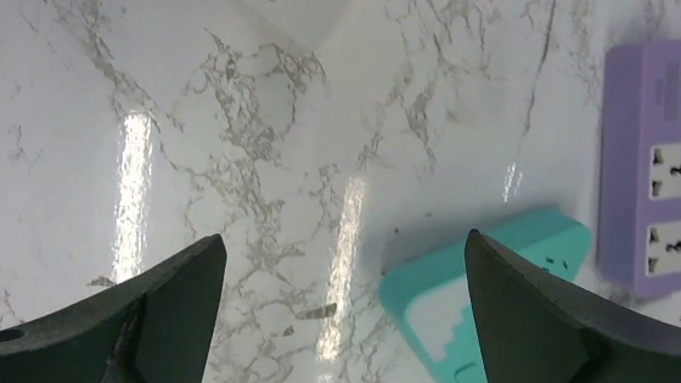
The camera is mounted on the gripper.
To be level with the purple power strip at x=664, y=168, the gripper must still advance eleven centimetres.
Compared with the fingertips, the purple power strip at x=664, y=168 sits off to the side by nineteen centimetres to the right.
